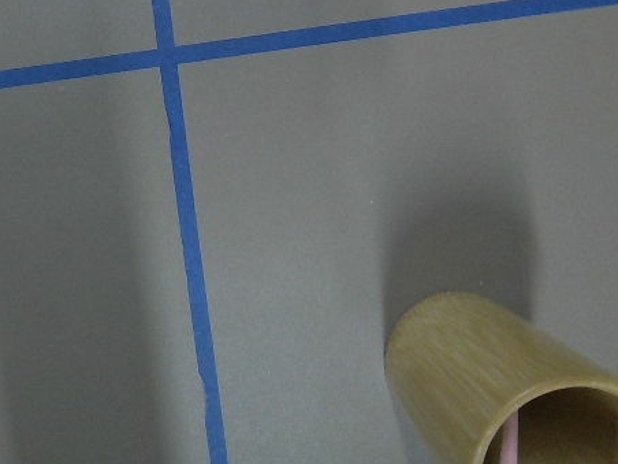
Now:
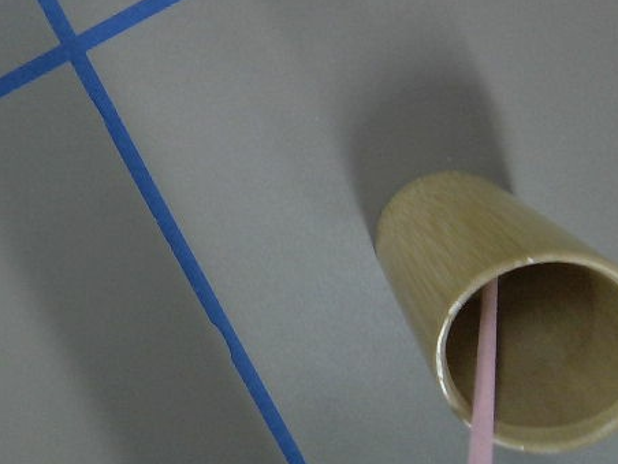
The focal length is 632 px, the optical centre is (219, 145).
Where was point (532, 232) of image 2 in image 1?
[587, 361]
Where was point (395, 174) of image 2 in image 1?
[428, 281]
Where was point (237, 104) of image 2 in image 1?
[301, 163]
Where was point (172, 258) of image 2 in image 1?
[184, 292]
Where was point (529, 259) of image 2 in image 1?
[593, 381]
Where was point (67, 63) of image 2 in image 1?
[156, 68]
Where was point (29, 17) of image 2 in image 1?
[137, 14]
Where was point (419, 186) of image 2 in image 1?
[451, 299]
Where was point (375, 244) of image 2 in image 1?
[388, 343]
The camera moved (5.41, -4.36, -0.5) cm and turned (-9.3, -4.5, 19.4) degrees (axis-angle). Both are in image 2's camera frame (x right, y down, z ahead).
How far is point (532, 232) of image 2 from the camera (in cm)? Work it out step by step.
Same point in image 1: (587, 361)
Lens distortion: small
Without the rotation = (587, 361) rotated by (9.3, 4.5, -19.4) degrees = (681, 118)
Shift in x = 681 - 532 = 149 px
Pixels from centre = 681 - 219 = 462 px
Depth = (focal length * move right - pixels from centre * move ahead) / shift = (632 * 5.41 - 462 * (-0.5)) / 149 = (3419.12 - (-231)) / 149 = 3650.12 / 149 = 24.5 cm
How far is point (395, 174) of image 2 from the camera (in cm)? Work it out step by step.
Same point in image 1: (428, 281)
Lens distortion: small
Without the rotation = (428, 281) rotated by (9.3, 4.5, -19.4) degrees = (498, 94)
Shift in x = 498 - 395 = 103 px
Pixels from centre = 498 - 219 = 279 px
Depth = (focal length * move right - pixels from centre * move ahead) / shift = (632 * 5.41 - 279 * (-0.5)) / 103 = (3419.12 - (-139.5)) / 103 = 3558.62 / 103 = 34.5 cm
